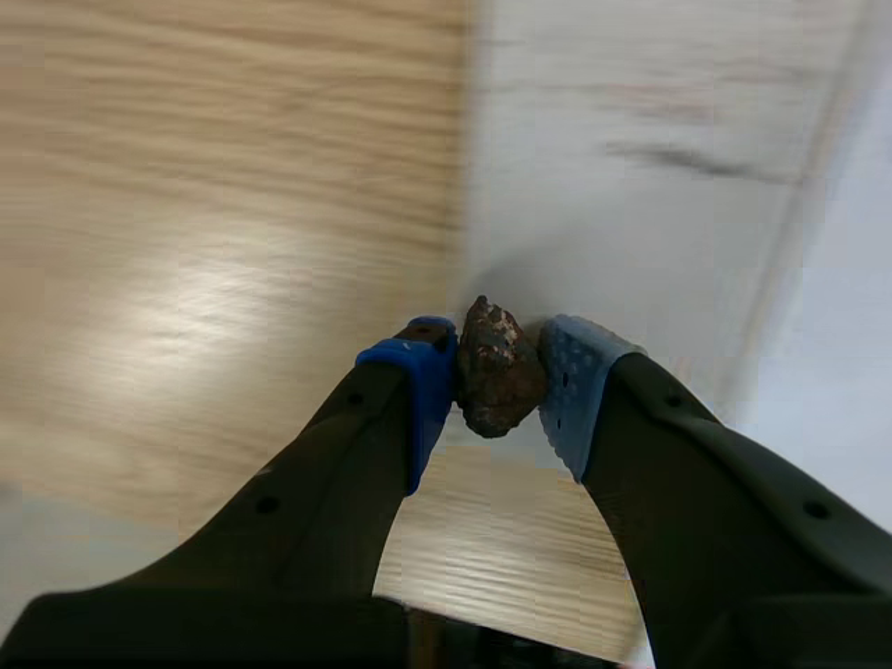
Does the brown mineral fit in 4.8 cm of space side to side?
(A) No
(B) Yes
Answer: (B)
Could you tell me how far apart the streak plate at pixel (x=613, y=237) and the brown mineral at pixel (x=495, y=368) really are?
(A) 7.5 cm
(B) 2.1 cm
(C) 4.0 cm
(D) 1.1 cm
Answer: (C)
